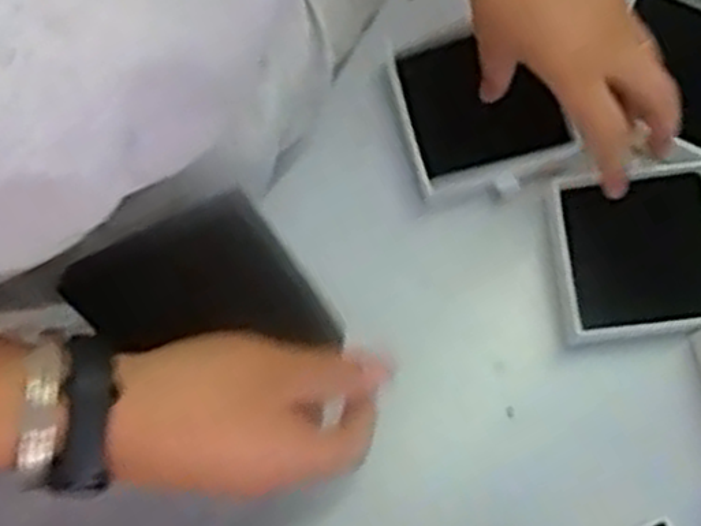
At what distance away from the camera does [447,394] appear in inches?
22.34

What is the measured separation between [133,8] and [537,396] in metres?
0.37

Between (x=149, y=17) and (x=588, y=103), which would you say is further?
(x=588, y=103)

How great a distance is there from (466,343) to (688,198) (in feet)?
0.48

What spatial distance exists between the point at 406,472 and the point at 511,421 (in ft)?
0.21

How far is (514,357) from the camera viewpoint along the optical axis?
57.7 centimetres

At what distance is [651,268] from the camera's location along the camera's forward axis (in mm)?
550

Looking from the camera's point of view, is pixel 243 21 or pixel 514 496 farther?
pixel 514 496

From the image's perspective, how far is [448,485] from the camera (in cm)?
54.4

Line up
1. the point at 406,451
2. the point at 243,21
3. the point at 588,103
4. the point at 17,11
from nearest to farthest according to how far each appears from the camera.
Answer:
the point at 17,11
the point at 243,21
the point at 588,103
the point at 406,451

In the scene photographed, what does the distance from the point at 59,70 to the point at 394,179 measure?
0.35 m

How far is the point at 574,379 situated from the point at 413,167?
0.15 m

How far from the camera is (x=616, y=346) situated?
22.40 inches

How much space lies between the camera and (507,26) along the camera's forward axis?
496 mm

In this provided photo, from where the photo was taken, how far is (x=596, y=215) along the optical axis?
1.801 ft

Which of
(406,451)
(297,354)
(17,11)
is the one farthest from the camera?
(406,451)

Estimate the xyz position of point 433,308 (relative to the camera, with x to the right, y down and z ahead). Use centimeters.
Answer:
(4.7, 2.6, 58.4)

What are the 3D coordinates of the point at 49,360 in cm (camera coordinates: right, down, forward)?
(-10.8, 3.5, 38.0)

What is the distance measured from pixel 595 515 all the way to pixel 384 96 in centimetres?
26.3

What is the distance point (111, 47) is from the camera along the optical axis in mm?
267

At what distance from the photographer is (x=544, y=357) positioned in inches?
22.71

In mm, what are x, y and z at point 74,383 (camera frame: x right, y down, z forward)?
(-99, 43, 376)

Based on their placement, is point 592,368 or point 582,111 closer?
point 582,111
